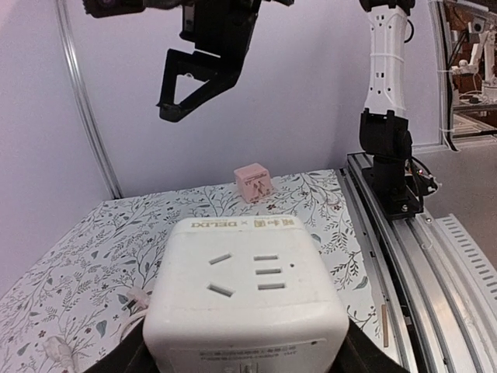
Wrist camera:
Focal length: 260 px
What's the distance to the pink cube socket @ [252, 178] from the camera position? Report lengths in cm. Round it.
Approx. 53cm

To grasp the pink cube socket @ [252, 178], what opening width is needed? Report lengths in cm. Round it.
Approx. 7cm

